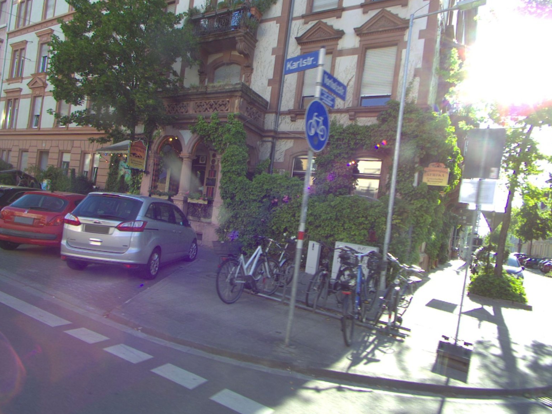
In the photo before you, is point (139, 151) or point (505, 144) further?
point (139, 151)

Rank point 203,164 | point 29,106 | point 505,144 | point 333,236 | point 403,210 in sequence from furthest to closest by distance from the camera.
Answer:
point 29,106
point 203,164
point 333,236
point 403,210
point 505,144

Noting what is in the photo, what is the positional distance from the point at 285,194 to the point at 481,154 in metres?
6.49

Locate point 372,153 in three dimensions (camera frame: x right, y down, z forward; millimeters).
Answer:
(3273, -1739, 12151)

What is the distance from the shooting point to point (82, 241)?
251 inches

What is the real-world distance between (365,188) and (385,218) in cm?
795

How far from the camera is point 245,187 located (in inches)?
450

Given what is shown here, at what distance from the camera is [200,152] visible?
15.7m

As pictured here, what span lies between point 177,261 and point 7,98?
25.2 m

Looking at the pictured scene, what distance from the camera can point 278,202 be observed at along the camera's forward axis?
1098 cm

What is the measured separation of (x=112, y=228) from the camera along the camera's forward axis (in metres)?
6.43

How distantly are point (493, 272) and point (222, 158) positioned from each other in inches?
396

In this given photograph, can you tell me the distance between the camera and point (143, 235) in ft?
21.5

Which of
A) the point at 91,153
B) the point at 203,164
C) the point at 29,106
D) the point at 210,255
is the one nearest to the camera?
the point at 210,255

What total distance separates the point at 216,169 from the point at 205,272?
7464 millimetres

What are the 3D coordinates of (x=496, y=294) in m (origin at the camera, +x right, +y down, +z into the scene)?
(6.37, 2.43, 10.39)

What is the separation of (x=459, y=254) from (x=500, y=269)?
35.0 meters

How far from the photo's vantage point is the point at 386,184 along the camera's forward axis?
11.8 m

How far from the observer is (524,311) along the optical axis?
9670 mm

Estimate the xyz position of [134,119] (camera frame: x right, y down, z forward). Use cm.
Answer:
(-503, -298, 1240)

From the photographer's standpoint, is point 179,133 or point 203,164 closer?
point 179,133

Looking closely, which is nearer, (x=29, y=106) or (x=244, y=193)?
(x=244, y=193)

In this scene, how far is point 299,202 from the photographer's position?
10.5 meters
